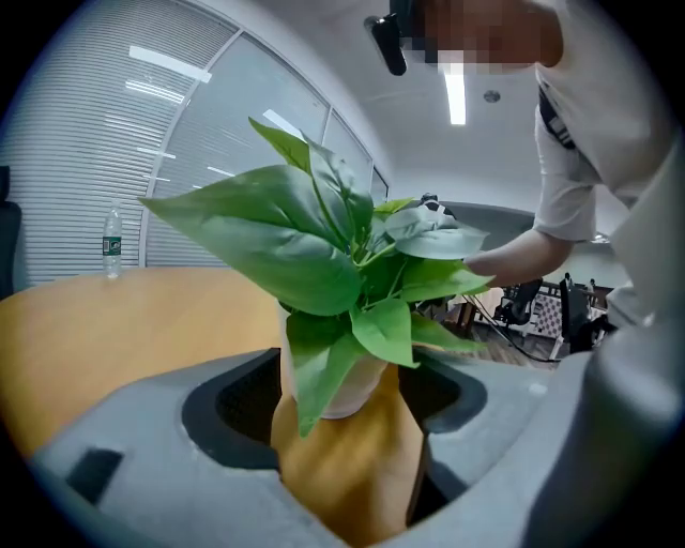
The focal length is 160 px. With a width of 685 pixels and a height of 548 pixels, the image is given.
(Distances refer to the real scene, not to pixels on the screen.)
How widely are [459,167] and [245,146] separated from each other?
3.596 m

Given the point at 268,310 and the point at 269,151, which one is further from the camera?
the point at 269,151

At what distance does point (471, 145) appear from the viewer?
6.926 feet

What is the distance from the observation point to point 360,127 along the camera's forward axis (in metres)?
1.789

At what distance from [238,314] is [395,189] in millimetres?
3611

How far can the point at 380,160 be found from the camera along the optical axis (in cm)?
244.7

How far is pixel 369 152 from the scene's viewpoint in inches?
80.21

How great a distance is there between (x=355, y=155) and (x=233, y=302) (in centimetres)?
219.0

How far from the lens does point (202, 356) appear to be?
0.137 meters

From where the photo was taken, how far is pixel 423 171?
284.6 centimetres

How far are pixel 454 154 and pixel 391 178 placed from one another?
1.419 meters

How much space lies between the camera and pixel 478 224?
8.617 feet

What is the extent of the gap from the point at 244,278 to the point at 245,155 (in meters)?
0.810

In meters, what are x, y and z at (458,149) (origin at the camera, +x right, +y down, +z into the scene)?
(2.231, -2.363, 2.310)

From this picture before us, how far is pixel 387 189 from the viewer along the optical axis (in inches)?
118.82

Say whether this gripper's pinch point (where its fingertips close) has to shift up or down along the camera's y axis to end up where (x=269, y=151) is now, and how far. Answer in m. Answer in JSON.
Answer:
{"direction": "up", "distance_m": 0.870}

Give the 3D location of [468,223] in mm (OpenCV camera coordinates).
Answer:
(2502, -955, 2722)

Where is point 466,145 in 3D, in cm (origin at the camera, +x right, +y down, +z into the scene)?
(232.6, -239.4, 216.9)

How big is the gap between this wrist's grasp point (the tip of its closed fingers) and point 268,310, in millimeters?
261

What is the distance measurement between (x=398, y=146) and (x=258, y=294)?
162.21 inches

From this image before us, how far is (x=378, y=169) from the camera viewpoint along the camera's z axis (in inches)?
95.18
